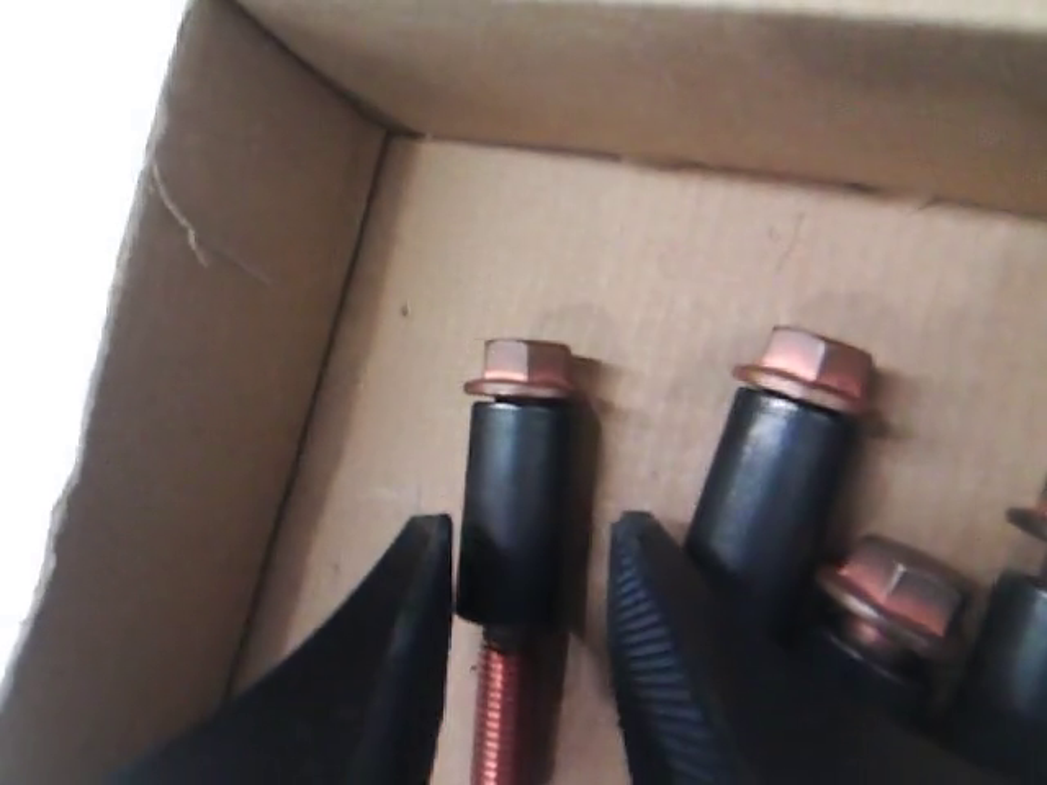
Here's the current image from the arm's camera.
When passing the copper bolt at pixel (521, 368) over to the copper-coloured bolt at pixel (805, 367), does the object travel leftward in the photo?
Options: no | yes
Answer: no
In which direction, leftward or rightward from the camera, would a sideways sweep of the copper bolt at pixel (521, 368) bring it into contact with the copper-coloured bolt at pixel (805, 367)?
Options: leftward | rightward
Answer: rightward
